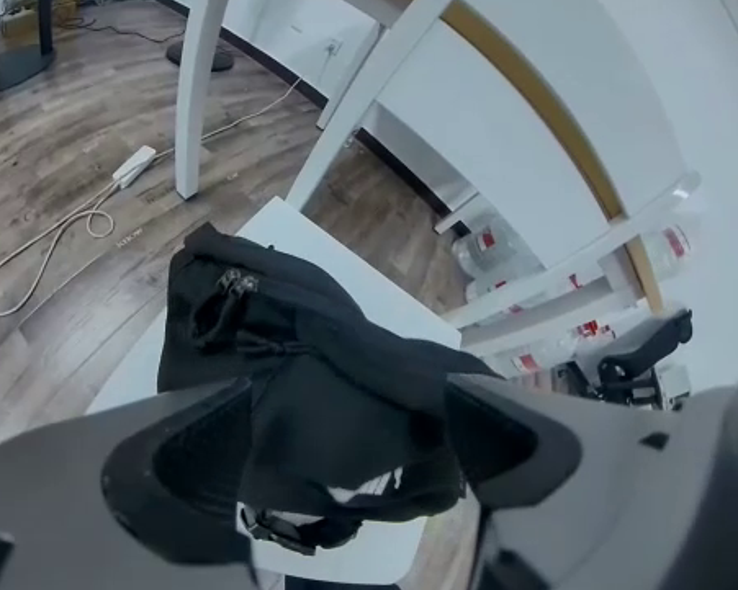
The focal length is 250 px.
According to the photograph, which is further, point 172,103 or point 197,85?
point 172,103

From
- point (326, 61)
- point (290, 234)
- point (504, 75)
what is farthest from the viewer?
point (326, 61)

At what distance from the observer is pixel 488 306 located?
389mm

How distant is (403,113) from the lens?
208 mm

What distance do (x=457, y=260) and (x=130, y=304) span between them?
150.4 cm

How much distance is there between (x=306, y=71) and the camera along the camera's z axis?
1132mm

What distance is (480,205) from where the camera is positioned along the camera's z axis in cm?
133.1

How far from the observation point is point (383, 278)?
0.38 metres

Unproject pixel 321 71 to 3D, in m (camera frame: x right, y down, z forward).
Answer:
(-0.277, -1.354, 1.114)

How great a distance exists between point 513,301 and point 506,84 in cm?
30.0

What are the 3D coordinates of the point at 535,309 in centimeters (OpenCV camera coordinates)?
(35.7, 4.0, 48.4)

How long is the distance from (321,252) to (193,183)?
0.62 m

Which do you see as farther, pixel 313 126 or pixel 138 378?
pixel 313 126

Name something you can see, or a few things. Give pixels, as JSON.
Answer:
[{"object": "bag", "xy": [308, 373]}]

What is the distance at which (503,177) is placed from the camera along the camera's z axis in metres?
0.23

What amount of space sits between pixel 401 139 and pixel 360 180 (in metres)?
0.40

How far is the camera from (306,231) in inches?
13.19

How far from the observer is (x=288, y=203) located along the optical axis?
1.074ft
